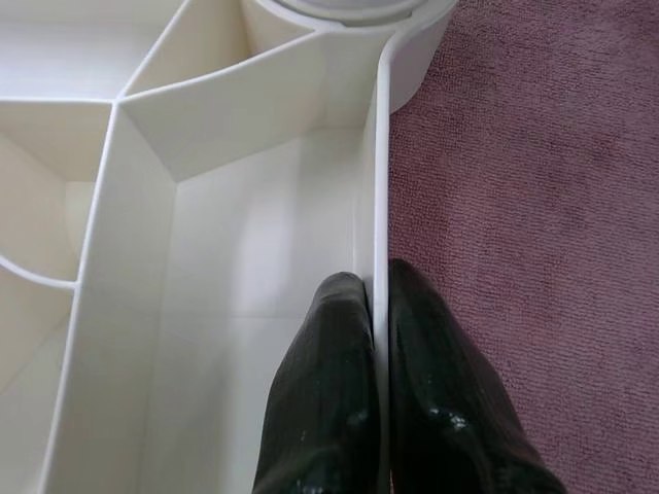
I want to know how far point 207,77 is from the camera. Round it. It's about 12 centimetres away.
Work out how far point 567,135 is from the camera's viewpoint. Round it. Maybe 17 centimetres.
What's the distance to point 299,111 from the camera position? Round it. I'd say 14 centimetres.
